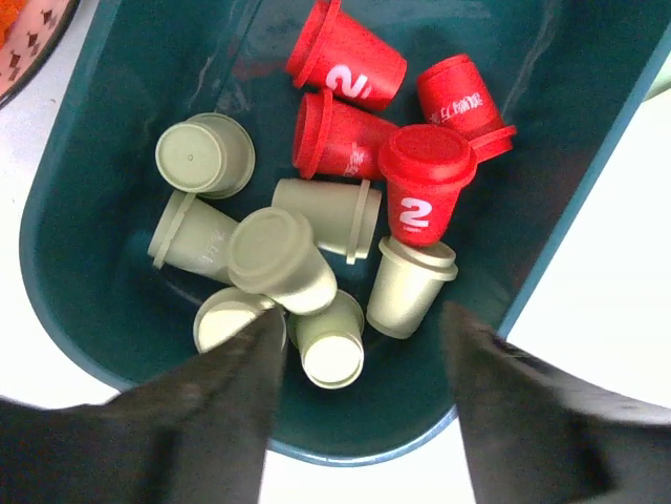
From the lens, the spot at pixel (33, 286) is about 13.0 cm away.
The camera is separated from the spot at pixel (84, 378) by 20.4 cm.
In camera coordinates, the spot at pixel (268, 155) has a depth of 18.6 cm.
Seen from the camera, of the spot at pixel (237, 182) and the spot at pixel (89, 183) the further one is the spot at pixel (237, 182).
